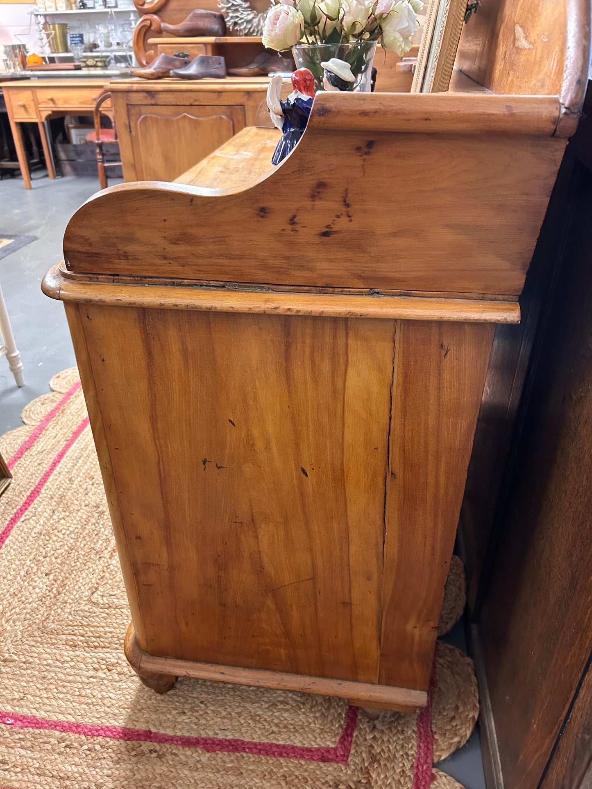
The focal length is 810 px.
From the glass vase seen at (342, 53) to the cabinet door panel seen at (178, 136) it is 1.26 m.
Seen from the camera, the cabinet door panel seen at (178, 136) lies at a depth of 2.53 m.
The photo places the glass vase seen at (342, 53) at a depth of 1.38 m.
